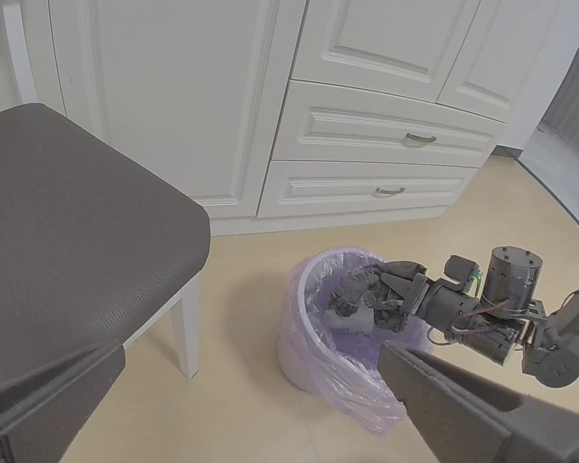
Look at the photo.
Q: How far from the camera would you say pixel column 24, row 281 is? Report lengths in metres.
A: About 0.131 m.
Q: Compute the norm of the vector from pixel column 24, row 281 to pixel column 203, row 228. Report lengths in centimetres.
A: About 13.3 cm.
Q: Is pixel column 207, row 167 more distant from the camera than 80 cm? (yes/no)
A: No.
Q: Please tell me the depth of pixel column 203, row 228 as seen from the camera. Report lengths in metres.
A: About 0.209 m.
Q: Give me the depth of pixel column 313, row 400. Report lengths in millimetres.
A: About 538 mm.
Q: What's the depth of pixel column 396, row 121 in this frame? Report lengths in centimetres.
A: About 62.6 cm.
